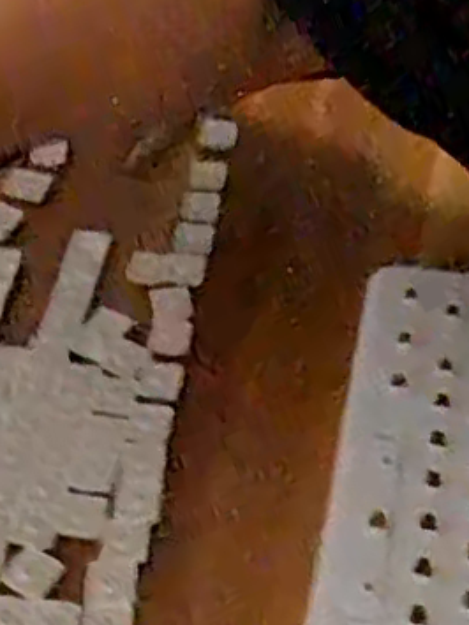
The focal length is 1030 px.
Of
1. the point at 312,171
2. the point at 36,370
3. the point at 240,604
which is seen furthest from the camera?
the point at 312,171

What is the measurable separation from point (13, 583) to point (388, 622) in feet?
0.463

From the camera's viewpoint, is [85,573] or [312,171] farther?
[312,171]

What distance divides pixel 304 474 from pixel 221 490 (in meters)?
0.034

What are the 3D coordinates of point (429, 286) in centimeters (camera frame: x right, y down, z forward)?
(8.9, -1.2, 47.1)

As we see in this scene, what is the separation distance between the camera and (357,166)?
525mm

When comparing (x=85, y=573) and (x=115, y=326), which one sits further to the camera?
(x=115, y=326)

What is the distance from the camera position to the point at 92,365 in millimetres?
452

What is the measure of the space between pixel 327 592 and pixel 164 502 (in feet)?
0.244

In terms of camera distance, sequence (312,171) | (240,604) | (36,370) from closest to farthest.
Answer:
(240,604) → (36,370) → (312,171)

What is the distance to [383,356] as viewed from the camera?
17.70 inches

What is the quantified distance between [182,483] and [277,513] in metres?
0.040

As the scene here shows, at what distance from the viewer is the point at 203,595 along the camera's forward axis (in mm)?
389

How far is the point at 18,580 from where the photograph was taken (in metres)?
0.392

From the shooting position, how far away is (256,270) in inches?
19.48

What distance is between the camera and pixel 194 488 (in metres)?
0.416

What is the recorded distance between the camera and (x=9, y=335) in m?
0.465

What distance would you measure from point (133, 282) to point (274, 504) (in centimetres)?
13.2

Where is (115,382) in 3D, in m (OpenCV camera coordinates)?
(-0.052, 0.031, 0.446)

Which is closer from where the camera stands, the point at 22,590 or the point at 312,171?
the point at 22,590

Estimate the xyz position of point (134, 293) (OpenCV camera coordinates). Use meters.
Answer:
(-0.046, -0.009, 0.478)

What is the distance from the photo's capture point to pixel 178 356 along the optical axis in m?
0.457

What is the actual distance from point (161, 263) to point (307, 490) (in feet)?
0.455
